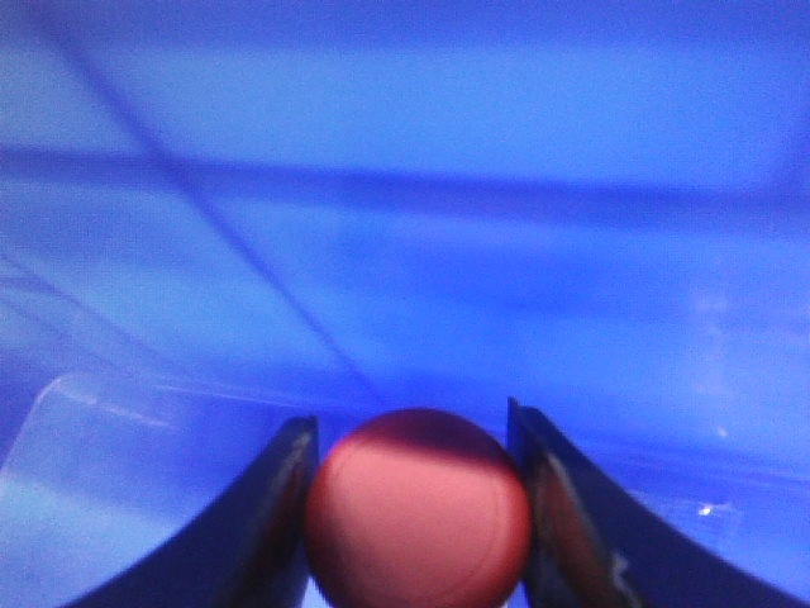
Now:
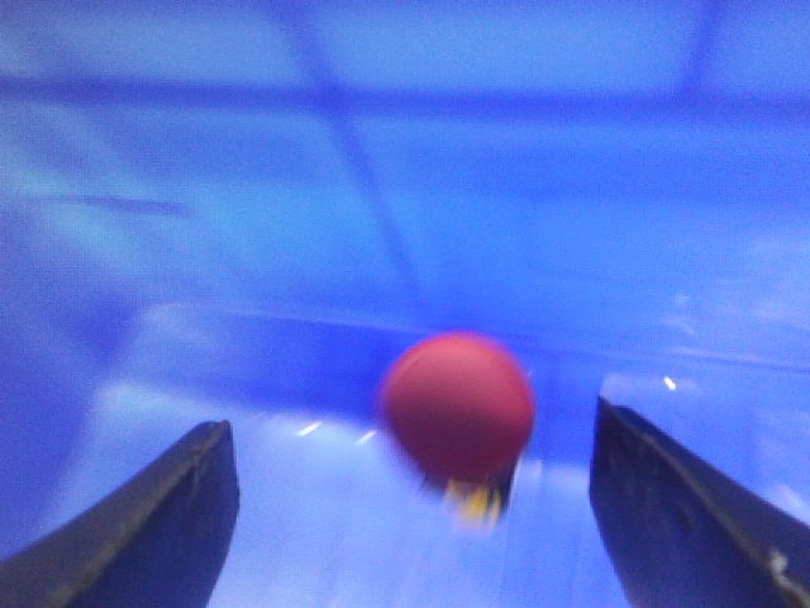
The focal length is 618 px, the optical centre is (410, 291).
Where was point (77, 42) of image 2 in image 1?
out of view
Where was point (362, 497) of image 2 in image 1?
out of view
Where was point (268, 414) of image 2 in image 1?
hidden
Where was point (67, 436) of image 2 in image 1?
out of view
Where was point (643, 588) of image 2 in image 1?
on the gripper
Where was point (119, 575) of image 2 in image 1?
on the gripper
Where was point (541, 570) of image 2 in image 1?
out of view
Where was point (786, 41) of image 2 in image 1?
out of view
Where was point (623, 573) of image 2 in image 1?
on the gripper
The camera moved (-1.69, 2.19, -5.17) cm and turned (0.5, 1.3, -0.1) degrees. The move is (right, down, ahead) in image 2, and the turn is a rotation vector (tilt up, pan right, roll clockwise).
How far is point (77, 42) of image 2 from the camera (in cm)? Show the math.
In image 1: out of view, so can't triangulate
Depth: about 12.6 cm
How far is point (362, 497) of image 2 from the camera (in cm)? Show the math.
In image 1: out of view, so can't triangulate
Depth: about 21.0 cm
